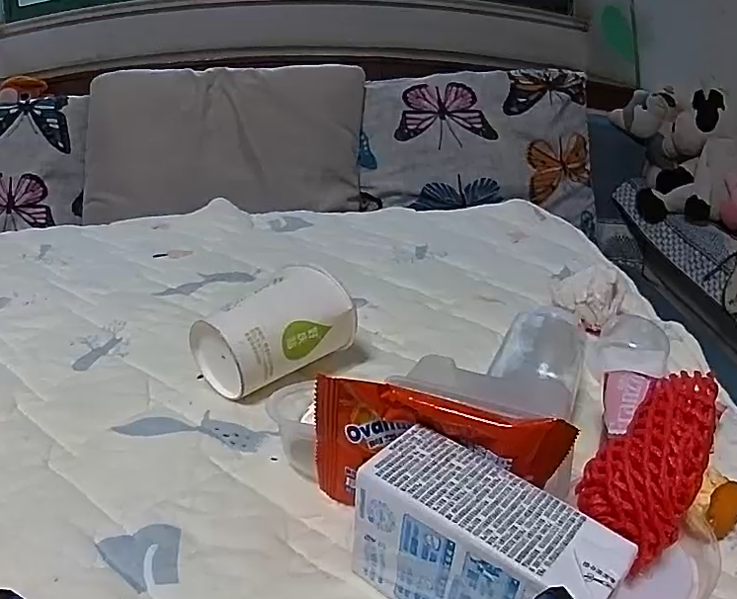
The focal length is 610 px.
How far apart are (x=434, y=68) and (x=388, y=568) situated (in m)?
1.489

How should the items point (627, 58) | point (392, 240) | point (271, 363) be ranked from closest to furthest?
point (271, 363) < point (392, 240) < point (627, 58)

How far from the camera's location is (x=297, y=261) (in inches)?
22.00

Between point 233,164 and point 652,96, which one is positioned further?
point 652,96

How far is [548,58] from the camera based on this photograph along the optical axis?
2.058 meters

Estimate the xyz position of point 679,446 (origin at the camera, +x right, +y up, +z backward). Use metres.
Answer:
(0.144, -0.059, -0.247)

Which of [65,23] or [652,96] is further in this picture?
[65,23]

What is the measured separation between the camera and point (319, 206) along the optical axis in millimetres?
1253

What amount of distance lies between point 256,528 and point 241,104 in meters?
1.090

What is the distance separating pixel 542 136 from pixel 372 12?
0.923 m

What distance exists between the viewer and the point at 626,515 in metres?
0.237

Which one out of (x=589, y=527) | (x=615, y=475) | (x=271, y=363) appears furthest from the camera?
(x=271, y=363)

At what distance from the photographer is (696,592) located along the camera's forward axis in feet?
0.809

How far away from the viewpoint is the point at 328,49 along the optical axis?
1.910m

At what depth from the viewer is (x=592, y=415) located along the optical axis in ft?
1.228

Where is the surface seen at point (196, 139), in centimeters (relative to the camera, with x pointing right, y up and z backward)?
(-34.2, 34.1, -120.1)

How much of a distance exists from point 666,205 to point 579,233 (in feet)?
2.703

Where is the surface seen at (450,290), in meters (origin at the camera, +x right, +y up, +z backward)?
(0.071, 0.009, -0.522)

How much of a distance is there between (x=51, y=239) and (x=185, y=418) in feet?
1.257

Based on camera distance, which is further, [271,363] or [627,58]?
[627,58]

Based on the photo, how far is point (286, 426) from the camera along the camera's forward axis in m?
0.344

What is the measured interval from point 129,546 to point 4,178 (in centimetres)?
114.3

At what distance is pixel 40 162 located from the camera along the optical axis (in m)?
1.145
